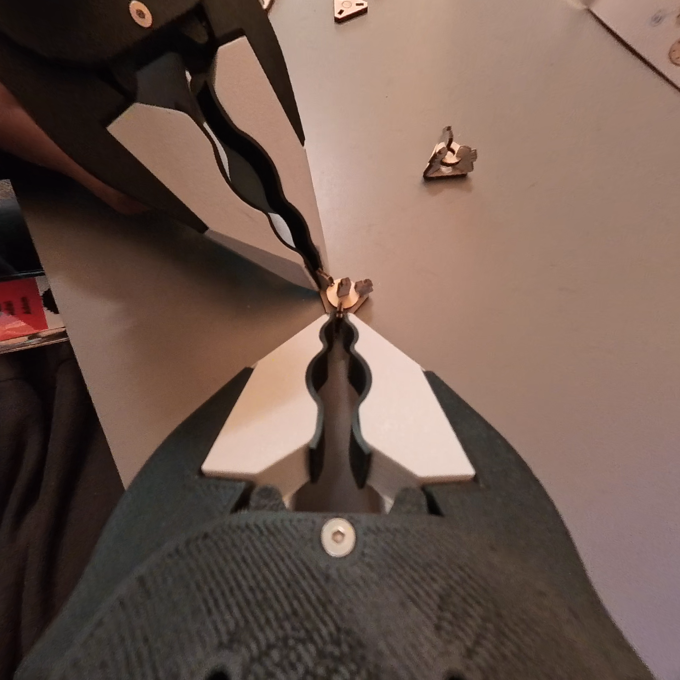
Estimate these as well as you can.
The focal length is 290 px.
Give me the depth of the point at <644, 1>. 0.208 m
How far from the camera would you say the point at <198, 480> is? 0.063 m
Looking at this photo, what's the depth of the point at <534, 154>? 0.195 m
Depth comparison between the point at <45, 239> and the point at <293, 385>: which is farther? the point at <45, 239>
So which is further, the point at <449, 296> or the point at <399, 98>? the point at <399, 98>
